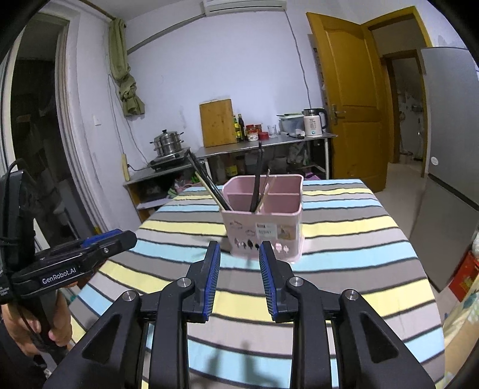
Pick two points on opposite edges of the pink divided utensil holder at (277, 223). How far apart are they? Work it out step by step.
True size ≈ 13.8 cm
Edges: (222, 218), (301, 218)
Size in pixels = 301 - 222 = 79 px
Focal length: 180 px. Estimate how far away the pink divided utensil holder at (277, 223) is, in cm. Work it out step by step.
Depth = focal length · true size / size in pixels = 180 · 13.8 / 79 = 31.4 cm
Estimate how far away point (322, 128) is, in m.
1.306
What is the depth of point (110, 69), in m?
1.053
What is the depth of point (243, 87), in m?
1.520
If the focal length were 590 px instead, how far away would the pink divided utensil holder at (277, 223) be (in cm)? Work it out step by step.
Depth = focal length · true size / size in pixels = 590 · 13.8 / 79 = 103.1 cm
